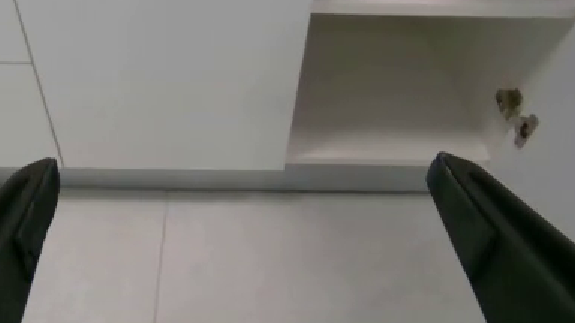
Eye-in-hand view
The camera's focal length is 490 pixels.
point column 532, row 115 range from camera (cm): 83.5
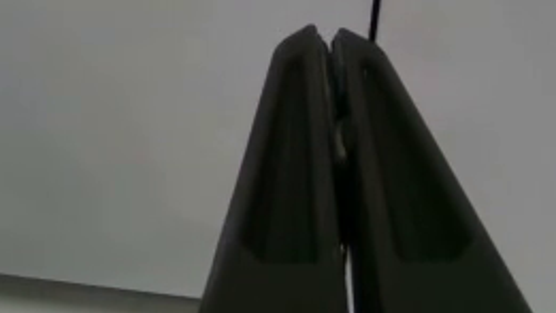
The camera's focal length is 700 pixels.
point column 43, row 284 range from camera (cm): 78.1
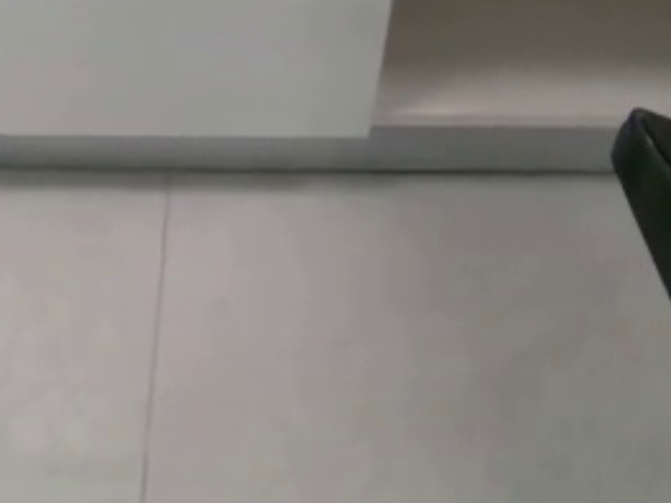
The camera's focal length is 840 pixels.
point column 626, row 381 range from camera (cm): 83.1
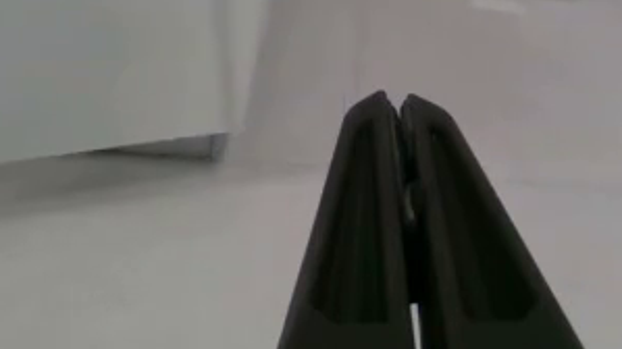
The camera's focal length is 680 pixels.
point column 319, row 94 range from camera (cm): 105.9
